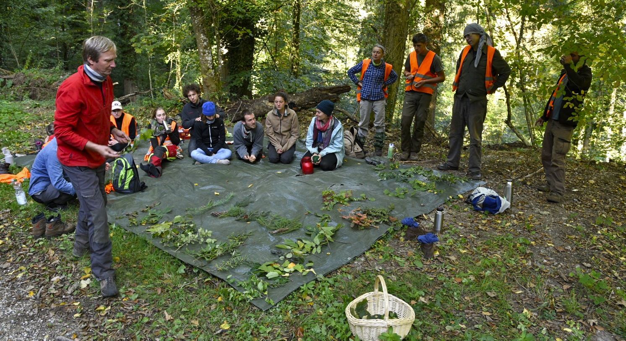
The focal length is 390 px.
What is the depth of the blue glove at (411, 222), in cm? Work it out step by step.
Edge pixels: (400, 221), (418, 223)
Real size ≈ 19.2 cm
Size in the image = √((418 − 400)² + (223 − 221)²) = 18 px
Depth = focal length × real size ÷ size in the image = 390 × 19.2 ÷ 18 = 416.0 cm
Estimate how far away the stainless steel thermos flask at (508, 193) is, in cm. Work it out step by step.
Edge pixels: (510, 179), (509, 207)
Real size ≈ 34.8 cm
Size in the image = √((510 − 509)² + (207 − 179)²) = 28 px
Depth = focal length × real size ÷ size in the image = 390 × 34.8 ÷ 28 = 484.7 cm
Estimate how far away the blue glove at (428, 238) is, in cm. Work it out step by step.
Edge pixels: (417, 238), (438, 238)
Real size ≈ 20.7 cm
Size in the image = 438 − 417 = 21 px
Depth = focal length × real size ÷ size in the image = 390 × 20.7 ÷ 21 = 384.4 cm
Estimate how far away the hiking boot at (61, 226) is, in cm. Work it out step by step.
Edge pixels: (44, 233), (75, 225)
Real size ≈ 33.9 cm
Size in the image = √((75 − 44)² + (233 − 225)²) = 32 px
Depth = focal length × real size ÷ size in the image = 390 × 33.9 ÷ 32 = 413.2 cm
